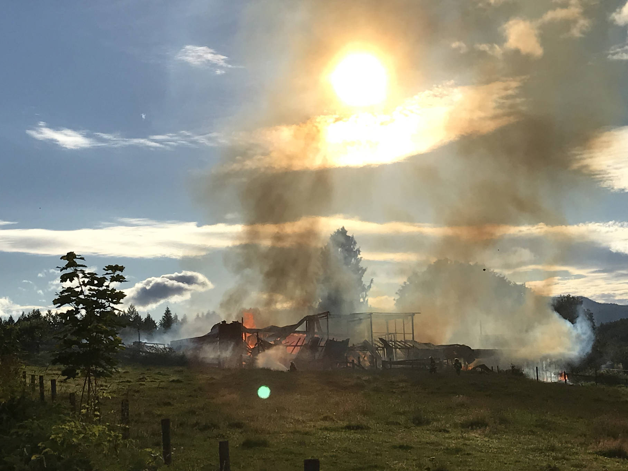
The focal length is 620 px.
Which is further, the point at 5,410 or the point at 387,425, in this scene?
the point at 387,425

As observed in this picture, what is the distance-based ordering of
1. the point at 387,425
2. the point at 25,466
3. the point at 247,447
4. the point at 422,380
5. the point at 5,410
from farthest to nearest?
the point at 422,380, the point at 387,425, the point at 247,447, the point at 5,410, the point at 25,466

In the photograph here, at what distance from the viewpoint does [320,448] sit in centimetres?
2333

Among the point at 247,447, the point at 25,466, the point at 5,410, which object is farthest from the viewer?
the point at 247,447

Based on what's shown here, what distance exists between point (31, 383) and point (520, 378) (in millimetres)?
43686

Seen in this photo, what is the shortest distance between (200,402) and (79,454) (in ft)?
71.5

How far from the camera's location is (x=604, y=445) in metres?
24.5

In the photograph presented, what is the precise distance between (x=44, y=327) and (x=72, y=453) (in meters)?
60.9

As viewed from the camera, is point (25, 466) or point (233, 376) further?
point (233, 376)

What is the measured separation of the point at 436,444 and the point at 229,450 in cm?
863

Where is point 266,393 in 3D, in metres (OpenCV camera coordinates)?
(-3.11, 10.46, 40.74)

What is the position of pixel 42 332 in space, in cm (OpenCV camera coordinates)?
(-2957, 1054, 6716)

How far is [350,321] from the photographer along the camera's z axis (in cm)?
7876

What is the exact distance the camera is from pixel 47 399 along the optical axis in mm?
29493

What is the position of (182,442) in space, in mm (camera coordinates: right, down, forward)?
(-4956, 7795, 23186)

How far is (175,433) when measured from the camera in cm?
2504

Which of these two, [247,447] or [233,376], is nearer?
[247,447]

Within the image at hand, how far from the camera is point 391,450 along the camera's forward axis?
2311 centimetres

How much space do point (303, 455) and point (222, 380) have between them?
2832 centimetres

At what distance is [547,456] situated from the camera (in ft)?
74.3

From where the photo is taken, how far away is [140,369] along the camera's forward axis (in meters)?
61.7

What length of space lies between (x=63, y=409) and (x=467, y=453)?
46.5 ft

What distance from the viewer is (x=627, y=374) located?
66589 mm
